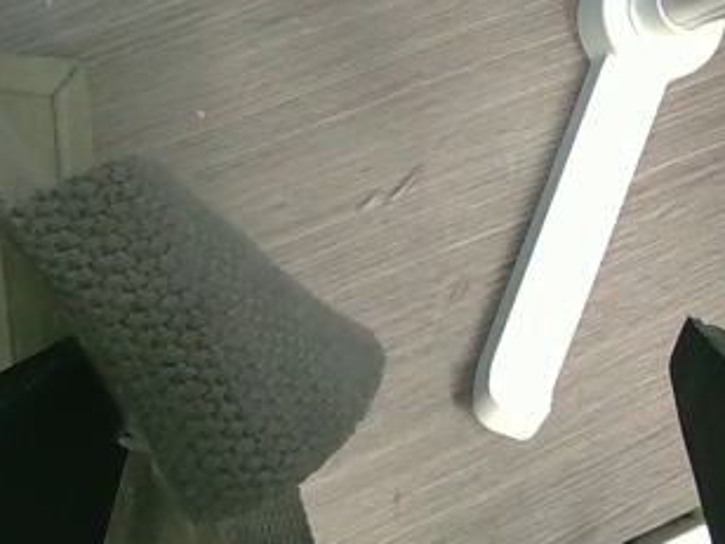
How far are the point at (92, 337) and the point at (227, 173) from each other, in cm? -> Straight line: 27.0 centimeters.
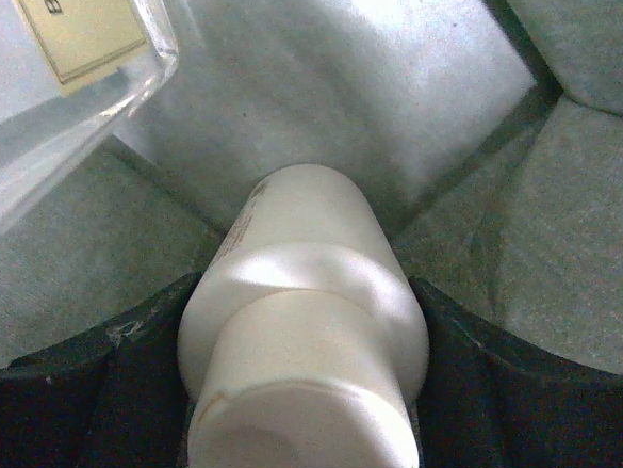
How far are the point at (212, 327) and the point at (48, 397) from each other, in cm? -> Straight line: 4.7 centimeters.
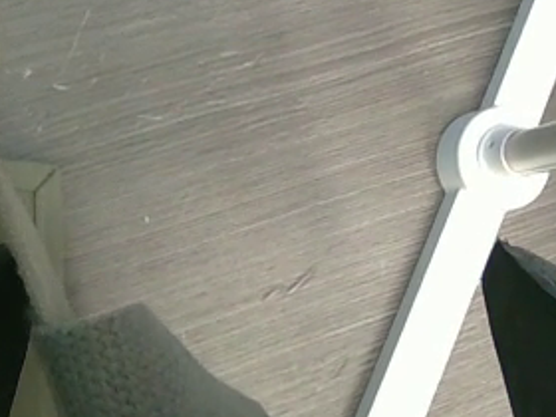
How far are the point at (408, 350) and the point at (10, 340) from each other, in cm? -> Straight line: 30.3 centimeters.
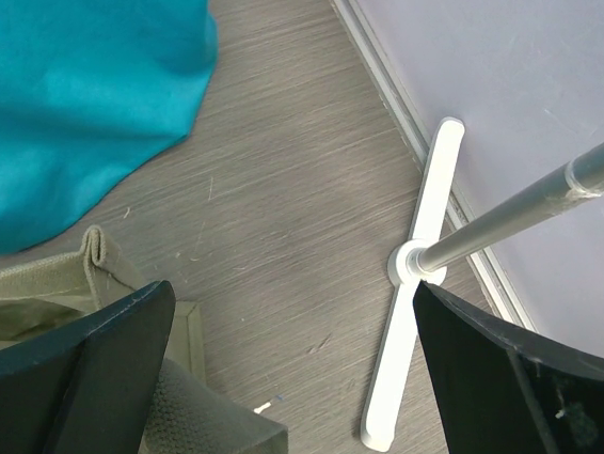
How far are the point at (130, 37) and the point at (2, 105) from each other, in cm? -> Straight line: 12.4 centimeters.
